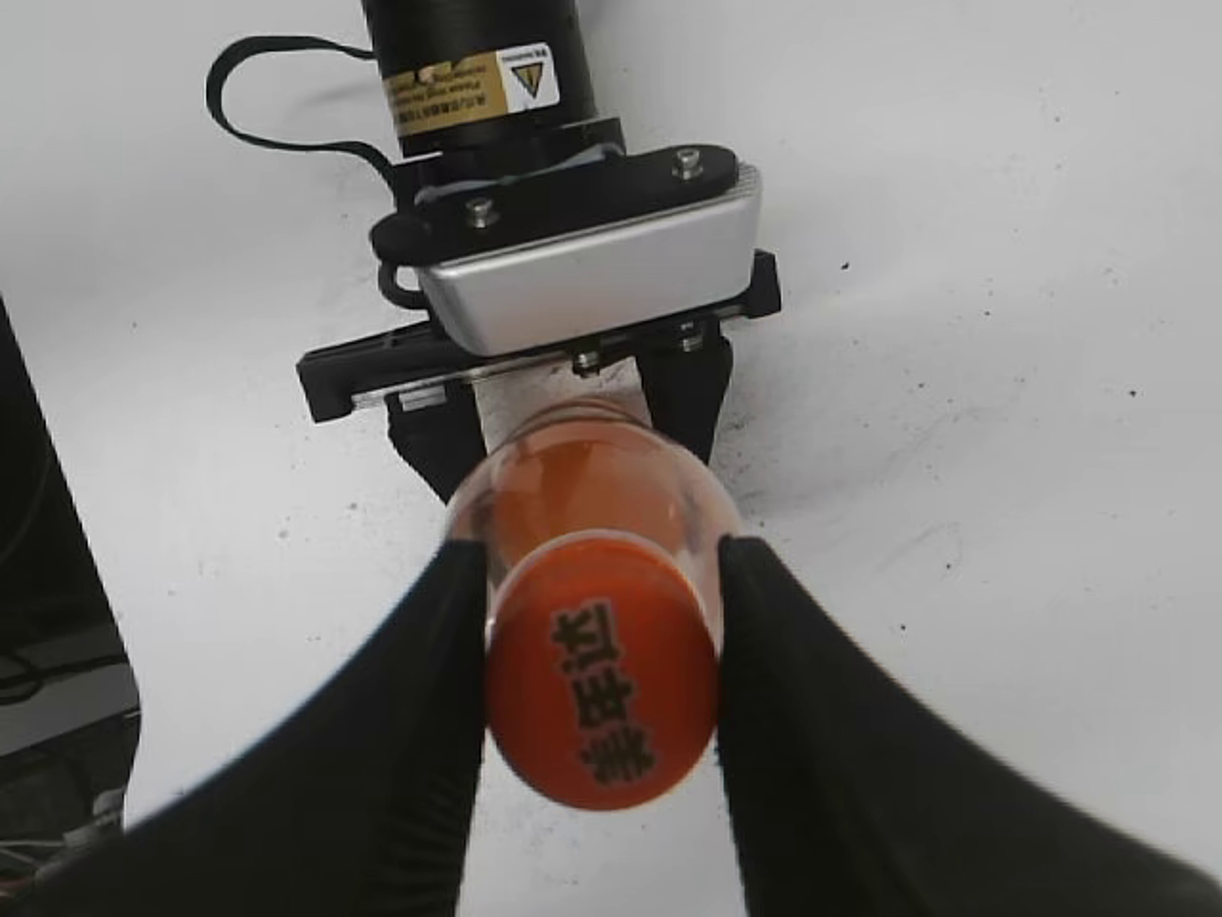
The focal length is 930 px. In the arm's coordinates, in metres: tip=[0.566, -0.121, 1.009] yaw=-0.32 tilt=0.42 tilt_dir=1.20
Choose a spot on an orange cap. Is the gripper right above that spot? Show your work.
Orange cap: at (600, 669)
Spot straight below the gripper: (606, 621)
Offset right in the image ≈ -0.002 m
Offset up in the image ≈ -0.002 m
Image right, in the arm's axes = (cos(yaw), sin(yaw)) = (cos(-0.32), sin(-0.32)) = (0.949, -0.315)
Image up, in the arm's axes = (-sin(yaw), cos(yaw)) = (0.315, 0.949)
Move = offset right × image right + offset up × image up = -0.002 × (0.949, -0.315) + (-0.002) × (0.315, 0.949) = (-0.003, -0.001) m
Goal = tip + move = (0.566, -0.121) + (-0.003, -0.001) = (0.563, -0.122) m
Length of the move = √((-0.003)² + (-0.001)²) = 0.003 m
Lined up (within 0.02 m)? 0.003 < 0.02, so yes
